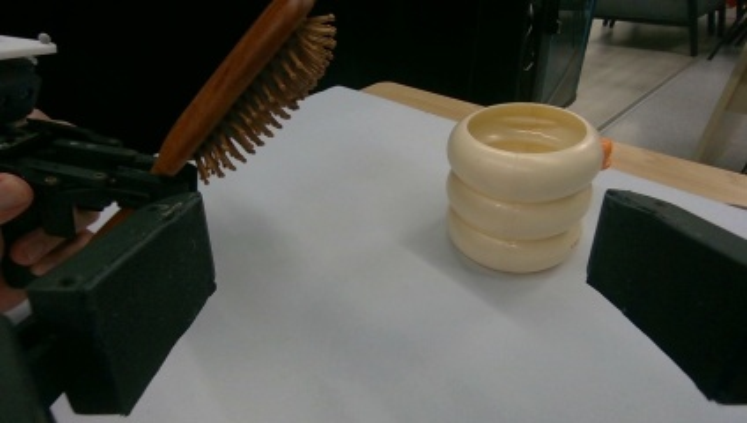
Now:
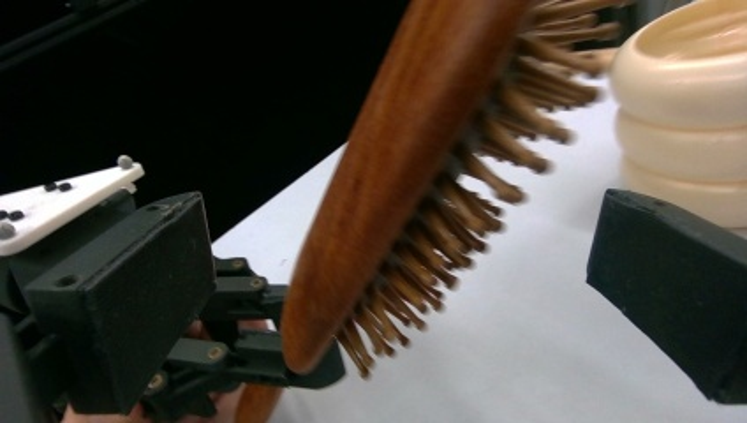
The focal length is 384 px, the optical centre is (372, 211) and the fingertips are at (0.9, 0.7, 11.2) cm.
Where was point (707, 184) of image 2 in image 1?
[495, 238]
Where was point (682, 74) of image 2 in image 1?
[490, 156]
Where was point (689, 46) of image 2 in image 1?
[505, 133]
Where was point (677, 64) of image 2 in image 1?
[488, 147]
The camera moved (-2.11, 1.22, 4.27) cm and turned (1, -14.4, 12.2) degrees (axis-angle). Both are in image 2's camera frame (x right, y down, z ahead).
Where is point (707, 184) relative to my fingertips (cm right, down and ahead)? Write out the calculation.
Match in image 1: (495, 238)
Lens distortion: small
Corrected for the turn = (495, 238) rotated by (-1, 14.4, -12.2) degrees = (617, 207)
Parallax in x = 617 - 707 = -90 px
Pixels from centre = 617 - 372 = 245 px
Depth = (focal length * move right - pixels from centre * move ahead) / parallax = (384 * (-2.11) - 245 * 4.27) / (-90) = (-810.24 - 1046.15) / (-90) = -1856.39 / (-90) = 20.6 cm
Right of the camera = (x - centre x) * depth / focal length = (707 - 372) * 20.6 / 384 = 18.0 cm
Down from the camera = (y - centre y) * depth / focal length = (184 - 211) * 20.6 / 384 = -1.4 cm
From the fingertips = (right, down, depth) - fingertips = (18.0, -1.4, 20.6) - (0.9, 0.7, 11.2) = (17.1, -2.1, 9.4) cm
Between the fingers? no
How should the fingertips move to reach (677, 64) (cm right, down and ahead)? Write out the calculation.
Match in image 1: (488, 147)
Lens distortion: small
Corrected for the turn = (488, 147) rotated by (-1, 14.4, -12.2) degrees = (585, 110)
Parallax in x = 585 - 677 = -92 px
Pixels from centre = 585 - 372 = 213 px
Depth = (focal length * move right - pixels from centre * move ahead) / parallax = (384 * (-2.11) - 213 * 4.27) / (-92) = (-810.24 - 909.51) / (-92) = -1719.75 / (-92) = 18.7 cm
Right of the camera ~ 15.0 cm
Down from the camera ~ -7.2 cm
From the fingertips = (right, down, depth) - fingertips = (15.0, -7.2, 18.7) - (0.9, 0.7, 11.2) = (14.1, -7.9, 7.5) cm
Between the fingers? no
